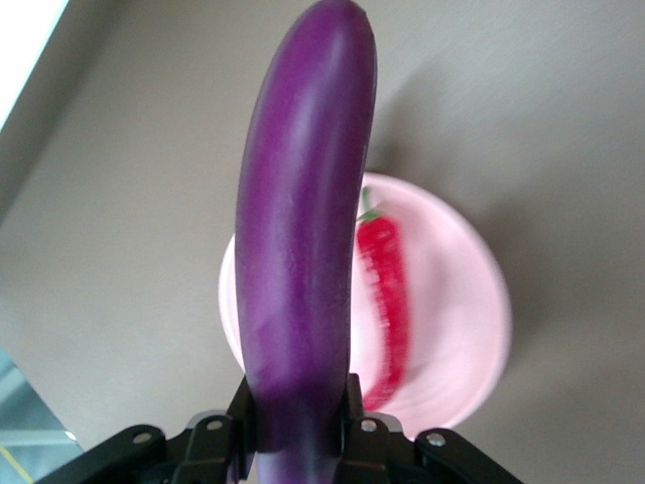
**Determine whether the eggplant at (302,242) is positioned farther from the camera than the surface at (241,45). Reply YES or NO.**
NO.

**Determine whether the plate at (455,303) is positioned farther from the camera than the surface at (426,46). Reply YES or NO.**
YES.

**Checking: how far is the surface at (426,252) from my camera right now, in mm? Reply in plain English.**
The estimated depth of the surface at (426,252) from the camera is 257 millimeters.

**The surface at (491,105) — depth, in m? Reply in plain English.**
The estimated depth of the surface at (491,105) from the camera is 0.22 meters.

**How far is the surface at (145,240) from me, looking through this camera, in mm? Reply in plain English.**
The camera sees the surface at (145,240) at a depth of 335 millimeters.

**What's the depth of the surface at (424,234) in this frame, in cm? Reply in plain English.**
The z-distance from the camera to the surface at (424,234) is 25 centimeters.

